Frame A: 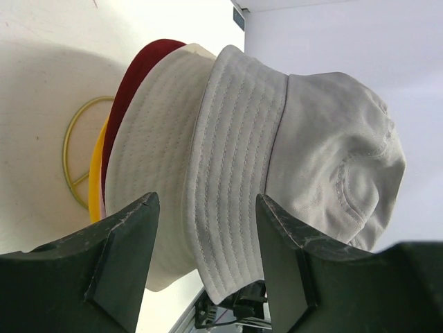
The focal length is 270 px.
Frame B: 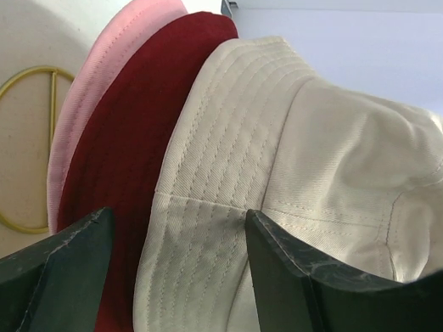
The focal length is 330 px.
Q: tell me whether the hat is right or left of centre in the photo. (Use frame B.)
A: left
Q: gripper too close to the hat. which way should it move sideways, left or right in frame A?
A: left
